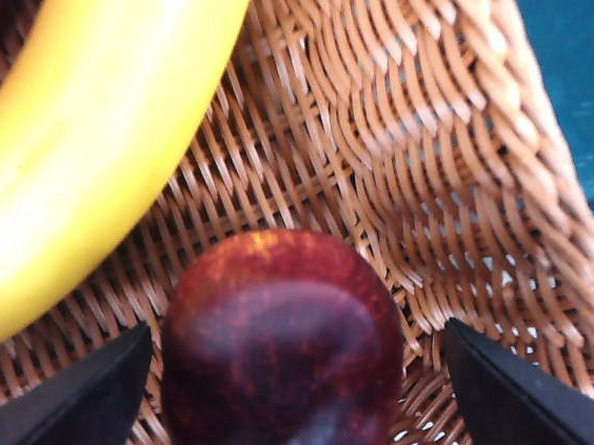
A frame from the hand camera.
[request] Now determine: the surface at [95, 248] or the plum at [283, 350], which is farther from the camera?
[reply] The surface at [95, 248].
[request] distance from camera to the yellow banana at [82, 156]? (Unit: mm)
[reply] 101 mm.
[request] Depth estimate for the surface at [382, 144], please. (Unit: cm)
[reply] 13.7 cm.
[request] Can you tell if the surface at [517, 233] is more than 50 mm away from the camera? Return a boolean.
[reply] True
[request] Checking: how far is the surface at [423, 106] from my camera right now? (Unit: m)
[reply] 0.119 m.
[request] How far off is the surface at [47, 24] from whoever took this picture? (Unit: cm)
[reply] 10.5 cm.
